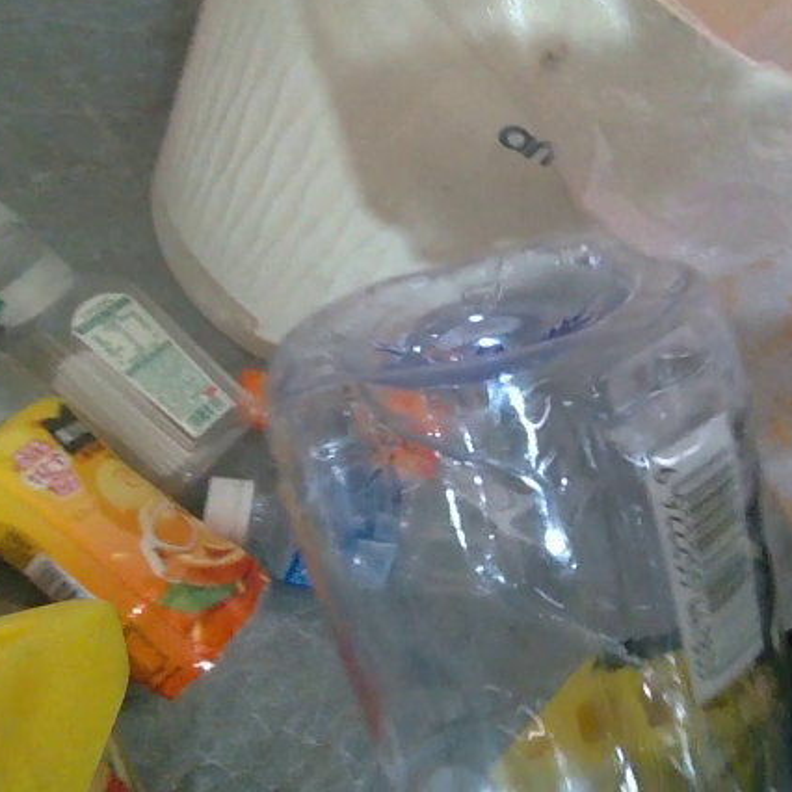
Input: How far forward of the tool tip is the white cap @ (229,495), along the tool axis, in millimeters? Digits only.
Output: 209
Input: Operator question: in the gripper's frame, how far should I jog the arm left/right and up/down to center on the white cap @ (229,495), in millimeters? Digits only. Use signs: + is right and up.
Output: [-118, -141]
